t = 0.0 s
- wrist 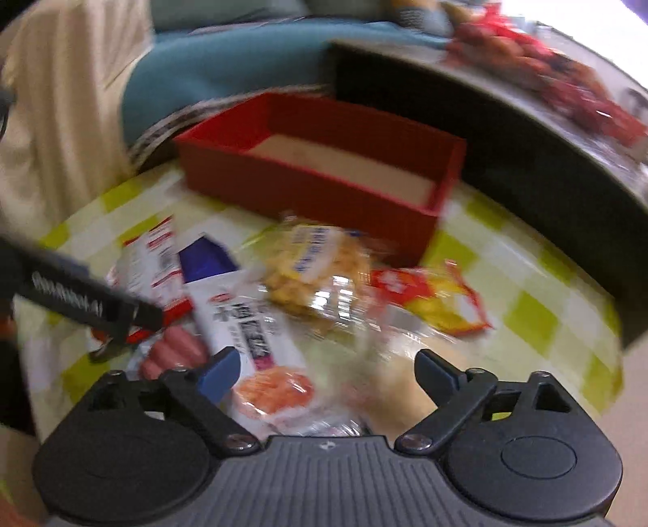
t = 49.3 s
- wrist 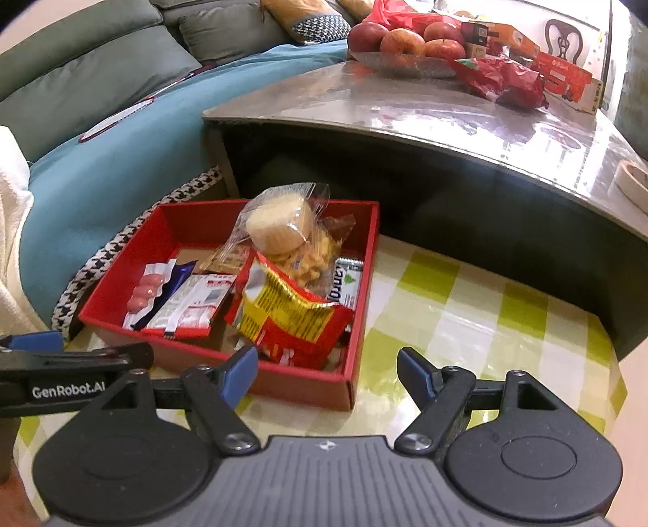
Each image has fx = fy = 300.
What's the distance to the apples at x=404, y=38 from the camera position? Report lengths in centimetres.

36

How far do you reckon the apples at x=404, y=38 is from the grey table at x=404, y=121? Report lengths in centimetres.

26

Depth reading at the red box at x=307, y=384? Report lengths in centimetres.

19

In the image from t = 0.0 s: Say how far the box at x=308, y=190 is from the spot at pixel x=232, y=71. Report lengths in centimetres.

24

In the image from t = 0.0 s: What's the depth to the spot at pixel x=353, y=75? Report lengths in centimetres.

40

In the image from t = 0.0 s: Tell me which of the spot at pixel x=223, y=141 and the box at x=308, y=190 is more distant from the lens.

spot at pixel x=223, y=141

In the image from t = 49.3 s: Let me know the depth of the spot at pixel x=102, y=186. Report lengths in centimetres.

28

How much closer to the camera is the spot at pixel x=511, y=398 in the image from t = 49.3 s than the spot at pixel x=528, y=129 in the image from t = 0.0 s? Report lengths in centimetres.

18

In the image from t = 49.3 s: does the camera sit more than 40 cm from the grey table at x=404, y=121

no

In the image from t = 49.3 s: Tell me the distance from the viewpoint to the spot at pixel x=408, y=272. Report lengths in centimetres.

31

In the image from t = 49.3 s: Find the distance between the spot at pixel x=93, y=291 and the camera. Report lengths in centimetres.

25

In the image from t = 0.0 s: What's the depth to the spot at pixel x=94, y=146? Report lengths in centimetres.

26

